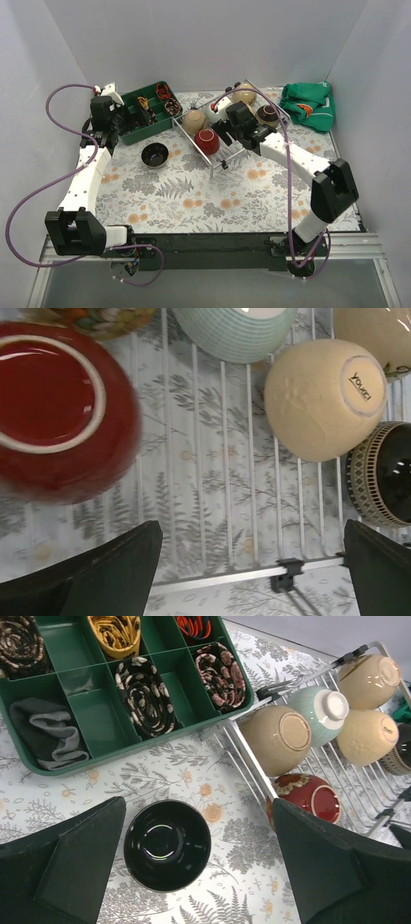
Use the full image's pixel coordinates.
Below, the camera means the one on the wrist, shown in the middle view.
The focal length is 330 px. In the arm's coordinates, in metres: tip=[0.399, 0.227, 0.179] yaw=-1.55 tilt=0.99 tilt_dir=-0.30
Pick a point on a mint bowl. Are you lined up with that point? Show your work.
Mint bowl: at (234, 315)
Where the gripper would land if lowered vertically: (176, 514)
Gap right in the image ≈ 0.021 m
Gap up in the image ≈ 0.147 m
Image right, in the arm's axes = (cos(yaw), sin(yaw)) = (cos(-1.55), sin(-1.55)) = (0.021, -1.000)
Image up, in the arm's axes = (-sin(yaw), cos(yaw)) = (1.000, 0.021)
Move = gap right × image right + gap up × image up = 0.021 × (0.021, -1.000) + 0.147 × (1.000, 0.021) = (0.147, -0.018) m
Goal = tip + move = (0.399, 0.227) + (0.147, -0.018) = (0.546, 0.209) m
Distance to move = √(0.147² + (-0.018)²) = 0.148 m
Lined up (within 0.02 m)? 0.148 ≥ 0.02, so no
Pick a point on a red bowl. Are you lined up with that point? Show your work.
Red bowl: at (51, 408)
Where the gripper would land if lowered vertically: (176, 514)
Gap right in the image ≈ -0.087 m
Gap up in the image ≈ 0.059 m
Image right, in the arm's axes = (cos(yaw), sin(yaw)) = (cos(-1.55), sin(-1.55)) = (0.021, -1.000)
Image up, in the arm's axes = (-sin(yaw), cos(yaw)) = (1.000, 0.021)
Move = gap right × image right + gap up × image up = -0.087 × (0.021, -1.000) + 0.059 × (1.000, 0.021) = (0.057, 0.088) m
Goal = tip + move = (0.399, 0.227) + (0.057, 0.088) = (0.456, 0.315) m
Distance to move = √(0.057² + 0.088²) = 0.105 m
Lined up (within 0.02 m)? 0.105 ≥ 0.02, so no
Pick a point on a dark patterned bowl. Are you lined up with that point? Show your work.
Dark patterned bowl: at (400, 472)
Where the gripper would land if lowered vertically: (176, 514)
Gap right in the image ≈ 0.175 m
Gap up in the image ≈ 0.037 m
Image right, in the arm's axes = (cos(yaw), sin(yaw)) = (cos(-1.55), sin(-1.55)) = (0.021, -1.000)
Image up, in the arm's axes = (-sin(yaw), cos(yaw)) = (1.000, 0.021)
Move = gap right × image right + gap up × image up = 0.175 × (0.021, -1.000) + 0.037 × (1.000, 0.021) = (0.041, -0.174) m
Goal = tip + move = (0.399, 0.227) + (0.041, -0.174) = (0.440, 0.053) m
Distance to move = √(0.041² + (-0.174)²) = 0.179 m
Lined up (within 0.02 m)? 0.179 ≥ 0.02, so no
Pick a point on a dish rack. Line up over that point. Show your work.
Dish rack: at (238, 573)
Where the gripper would land if lowered vertically: (176, 514)
Gap right in the image ≈ 0.035 m
Gap up in the image ≈ -0.044 m
Image right, in the arm's axes = (cos(yaw), sin(yaw)) = (cos(-1.55), sin(-1.55)) = (0.021, -1.000)
Image up, in the arm's axes = (-sin(yaw), cos(yaw)) = (1.000, 0.021)
Move = gap right × image right + gap up × image up = 0.035 × (0.021, -1.000) + (-0.044) × (1.000, 0.021) = (-0.043, -0.036) m
Goal = tip + move = (0.399, 0.227) + (-0.043, -0.036) = (0.356, 0.191) m
Distance to move = √((-0.043)² + (-0.036)²) = 0.056 m
Lined up already (within 0.02 m)? 0.056 ≥ 0.02, so no
